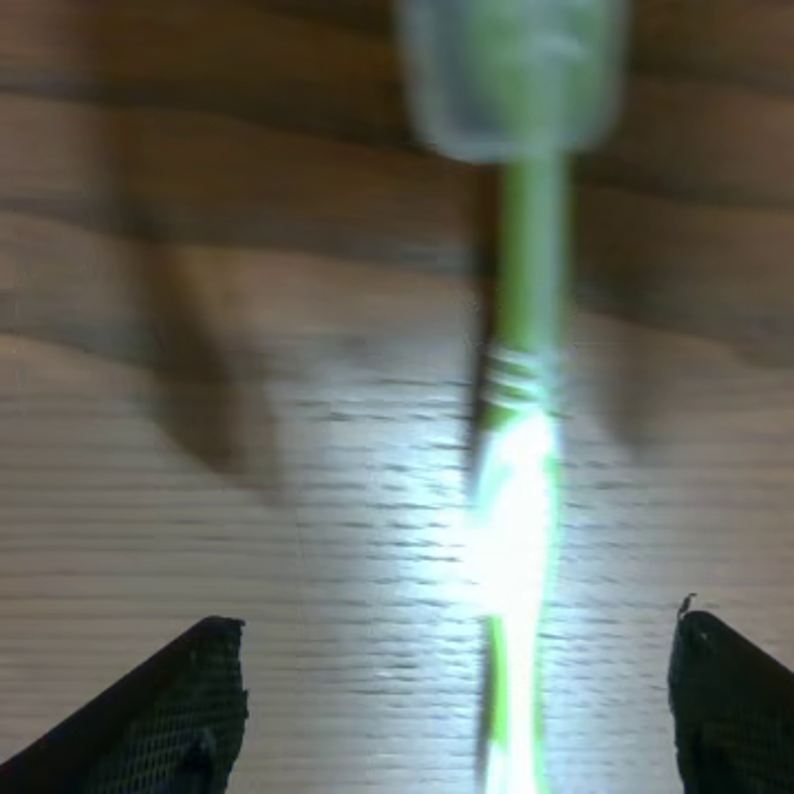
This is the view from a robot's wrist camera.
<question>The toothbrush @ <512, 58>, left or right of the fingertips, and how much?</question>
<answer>0.9cm to the right</answer>
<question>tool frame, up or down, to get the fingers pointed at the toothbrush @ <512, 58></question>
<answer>up</answer>
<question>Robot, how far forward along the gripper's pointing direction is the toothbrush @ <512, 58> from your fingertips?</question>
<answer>2.7cm</answer>
